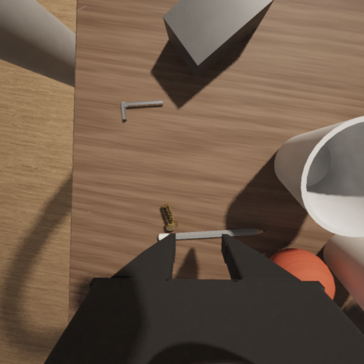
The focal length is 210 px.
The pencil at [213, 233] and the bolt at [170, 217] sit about 4.8 cm from each other.
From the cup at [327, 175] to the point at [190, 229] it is 14.1 cm.
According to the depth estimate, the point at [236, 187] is 20.8 cm from the camera.
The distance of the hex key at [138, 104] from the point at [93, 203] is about 11.1 cm.
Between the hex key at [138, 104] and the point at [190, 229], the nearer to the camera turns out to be the hex key at [138, 104].
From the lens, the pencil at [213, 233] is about 21.4 cm away.
